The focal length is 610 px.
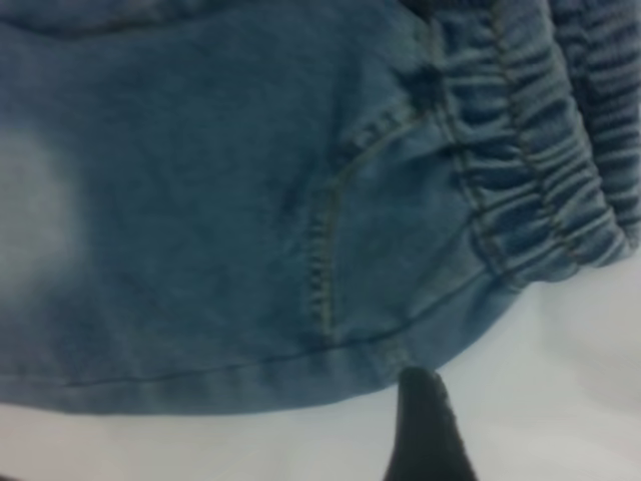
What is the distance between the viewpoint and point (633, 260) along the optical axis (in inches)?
9.25

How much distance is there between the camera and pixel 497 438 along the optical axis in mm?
272

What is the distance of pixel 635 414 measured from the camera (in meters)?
0.245

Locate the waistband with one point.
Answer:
[540,151]

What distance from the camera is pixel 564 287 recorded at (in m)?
0.249
